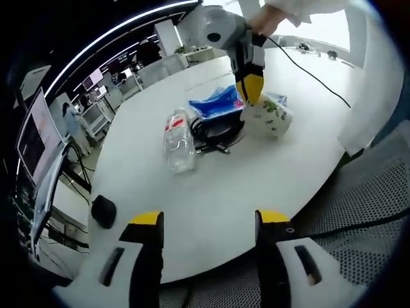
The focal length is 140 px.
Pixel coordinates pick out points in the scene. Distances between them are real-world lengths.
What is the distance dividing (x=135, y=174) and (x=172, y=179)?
4.23 inches

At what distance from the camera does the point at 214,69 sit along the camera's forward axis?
2.307 ft

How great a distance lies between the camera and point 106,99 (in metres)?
2.687

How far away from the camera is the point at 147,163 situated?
0.287m

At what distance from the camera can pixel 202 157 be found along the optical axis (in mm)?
252

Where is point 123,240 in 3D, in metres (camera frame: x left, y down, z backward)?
(0.059, 0.060, -0.064)

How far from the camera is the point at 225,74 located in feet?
1.881

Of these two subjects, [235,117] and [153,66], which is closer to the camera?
[235,117]

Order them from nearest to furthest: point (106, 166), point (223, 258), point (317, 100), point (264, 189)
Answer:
point (223, 258), point (264, 189), point (317, 100), point (106, 166)

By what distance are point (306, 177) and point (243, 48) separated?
9.14 inches

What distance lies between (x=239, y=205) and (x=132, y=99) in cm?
101.6

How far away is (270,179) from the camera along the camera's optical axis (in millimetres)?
185

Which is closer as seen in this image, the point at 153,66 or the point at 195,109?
the point at 195,109

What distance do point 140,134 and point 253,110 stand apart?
34.9 cm

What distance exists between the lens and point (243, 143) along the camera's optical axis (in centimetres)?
24.8

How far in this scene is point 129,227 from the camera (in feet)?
0.265

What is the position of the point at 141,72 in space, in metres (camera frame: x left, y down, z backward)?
(0.639, -0.755, -0.996)

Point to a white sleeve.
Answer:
[301, 8]
